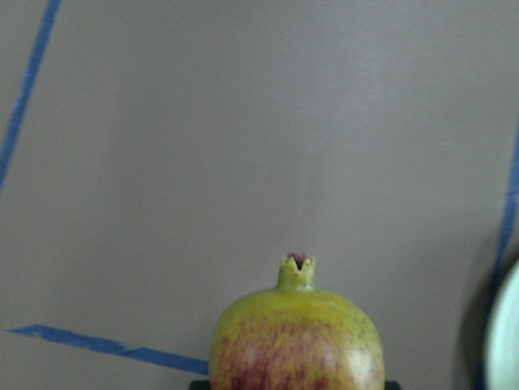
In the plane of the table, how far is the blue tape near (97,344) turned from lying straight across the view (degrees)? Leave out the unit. 12
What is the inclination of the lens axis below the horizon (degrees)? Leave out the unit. 84
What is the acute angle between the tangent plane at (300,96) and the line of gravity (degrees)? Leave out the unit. 90
